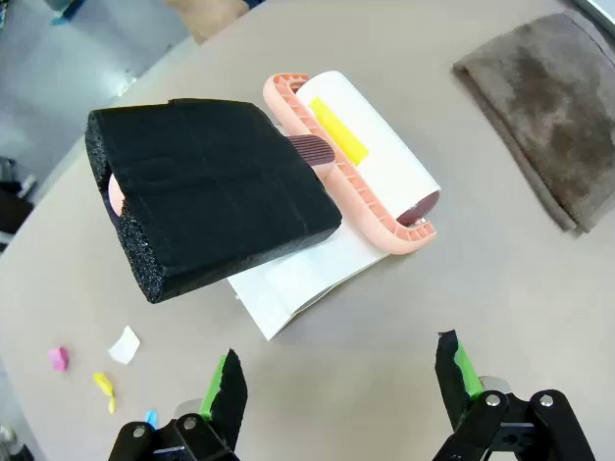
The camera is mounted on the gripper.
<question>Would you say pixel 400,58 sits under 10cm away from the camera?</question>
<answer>No.</answer>
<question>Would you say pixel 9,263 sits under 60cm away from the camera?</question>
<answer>Yes.</answer>
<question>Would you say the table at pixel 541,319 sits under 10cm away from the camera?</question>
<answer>No.</answer>
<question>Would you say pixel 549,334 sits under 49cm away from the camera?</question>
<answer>Yes.</answer>
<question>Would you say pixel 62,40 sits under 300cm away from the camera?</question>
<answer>Yes.</answer>
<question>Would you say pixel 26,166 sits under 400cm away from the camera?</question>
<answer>Yes.</answer>
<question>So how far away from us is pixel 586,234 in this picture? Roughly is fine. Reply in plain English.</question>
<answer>21cm.</answer>
